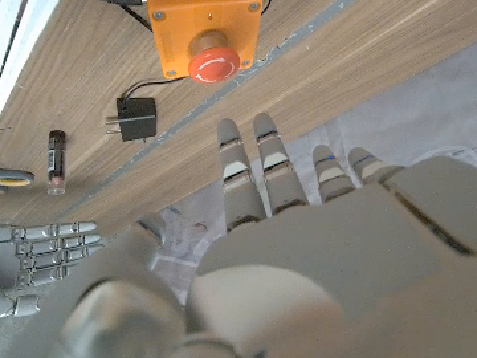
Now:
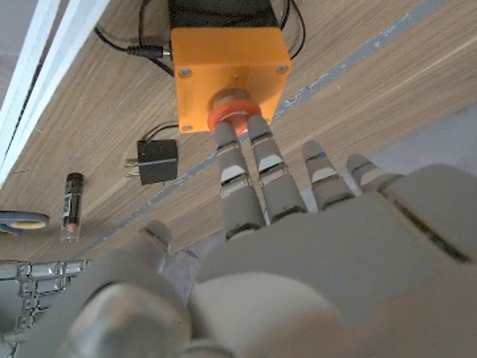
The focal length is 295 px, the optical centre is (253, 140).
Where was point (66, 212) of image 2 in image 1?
[51, 167]
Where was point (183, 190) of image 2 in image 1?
[164, 148]
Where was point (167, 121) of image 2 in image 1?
[144, 79]
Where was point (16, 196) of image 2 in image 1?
[0, 153]
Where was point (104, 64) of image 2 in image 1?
[79, 21]
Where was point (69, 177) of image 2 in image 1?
[51, 134]
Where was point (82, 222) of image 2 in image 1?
[67, 179]
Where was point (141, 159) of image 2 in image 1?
[120, 116]
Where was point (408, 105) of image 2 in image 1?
[374, 65]
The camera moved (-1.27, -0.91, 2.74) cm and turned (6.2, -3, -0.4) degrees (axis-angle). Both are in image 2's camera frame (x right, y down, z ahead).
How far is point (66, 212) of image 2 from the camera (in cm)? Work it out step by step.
Same point in image 1: (51, 167)
Lens distortion: small, but non-square pixels can throw off triangulation
Estimated depth ≈ 34.7 cm
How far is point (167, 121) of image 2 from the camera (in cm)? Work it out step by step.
Same point in image 1: (144, 79)
Lens distortion: small
With the camera's turn undone = (144, 79) rotated by (-6.2, 3, 0.4) degrees = (163, 112)
Shift in y = 112 − 121 = -9 px, too small to triangulate
Estimated depth ≈ 32.4 cm
